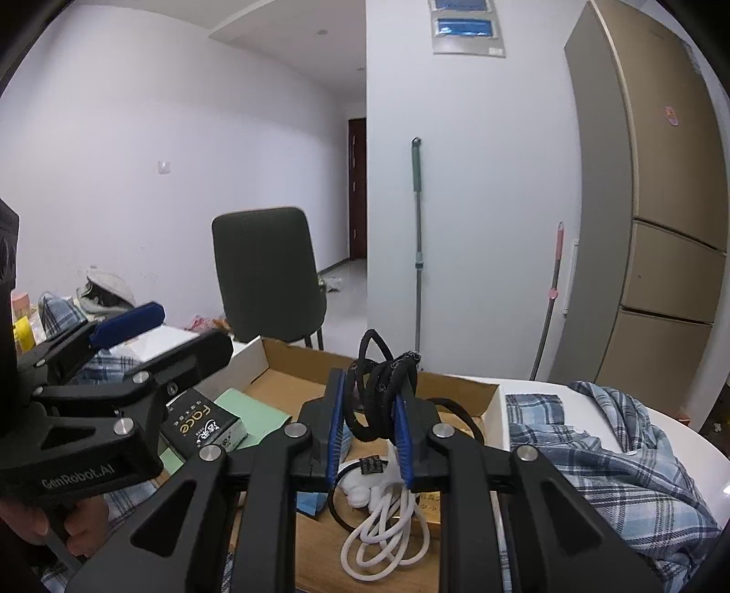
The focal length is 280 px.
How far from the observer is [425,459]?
71 mm

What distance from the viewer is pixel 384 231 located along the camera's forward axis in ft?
4.058

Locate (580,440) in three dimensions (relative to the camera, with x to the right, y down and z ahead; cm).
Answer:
(19.2, 12.1, 17.1)

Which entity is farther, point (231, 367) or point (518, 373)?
point (518, 373)

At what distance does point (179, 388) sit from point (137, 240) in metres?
1.772

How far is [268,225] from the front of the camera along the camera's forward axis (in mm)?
872

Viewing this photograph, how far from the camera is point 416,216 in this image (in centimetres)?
114.6

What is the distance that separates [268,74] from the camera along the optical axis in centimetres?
187.5

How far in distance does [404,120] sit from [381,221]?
48.5cm

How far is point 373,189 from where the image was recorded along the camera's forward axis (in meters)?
1.187

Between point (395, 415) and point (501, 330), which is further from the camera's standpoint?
point (501, 330)

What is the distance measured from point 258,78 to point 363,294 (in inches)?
96.47

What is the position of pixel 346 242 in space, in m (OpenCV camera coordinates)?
(-0.259, -0.934, 4.168)

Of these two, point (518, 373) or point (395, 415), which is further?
point (518, 373)

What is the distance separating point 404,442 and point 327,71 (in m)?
3.473

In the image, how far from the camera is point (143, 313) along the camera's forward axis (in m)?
0.146

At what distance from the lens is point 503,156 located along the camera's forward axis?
934 mm
